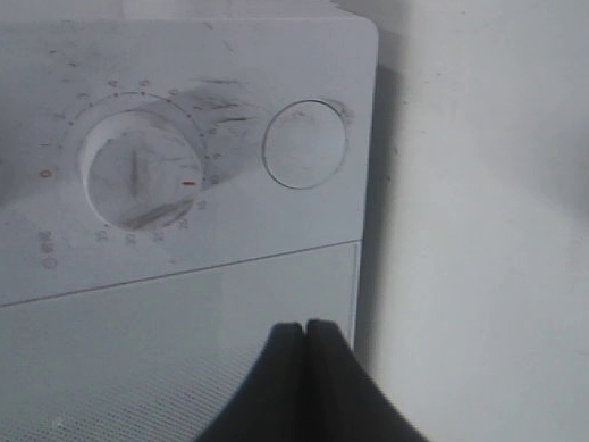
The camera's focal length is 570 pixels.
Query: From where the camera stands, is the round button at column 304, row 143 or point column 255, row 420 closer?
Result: point column 255, row 420
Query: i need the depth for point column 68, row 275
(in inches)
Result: 8in
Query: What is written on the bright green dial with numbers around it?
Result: The dial is white, not green.
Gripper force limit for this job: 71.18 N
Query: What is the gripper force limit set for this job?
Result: 71.18 N
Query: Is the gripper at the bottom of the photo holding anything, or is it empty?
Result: The gripper doesn't appear to be holding anything.
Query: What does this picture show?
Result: A dark gripper is near a white, scuffed appliance panel that has a numbered round dial and a plain round button, on a pale surface.
